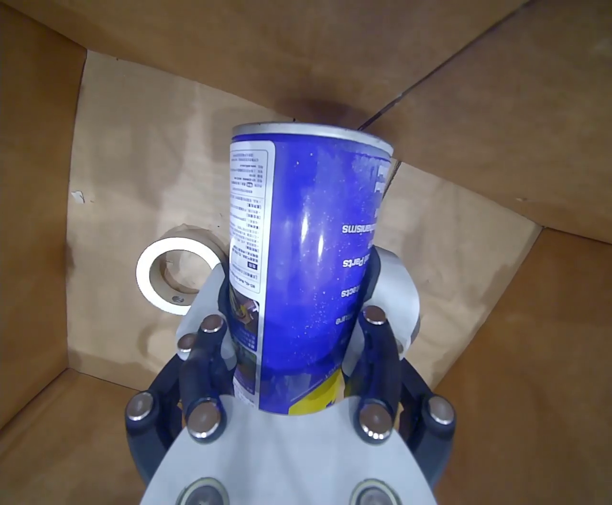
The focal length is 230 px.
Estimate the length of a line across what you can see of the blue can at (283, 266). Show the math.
Physical span ~ 5.2 cm
Opposite edges: (229, 259), (363, 277)
Span in the image = sqrt((363 - 229)**2 + (277 - 259)**2) = 135 px
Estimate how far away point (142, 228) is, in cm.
13.8
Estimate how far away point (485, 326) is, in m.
0.163
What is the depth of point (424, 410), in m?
0.068
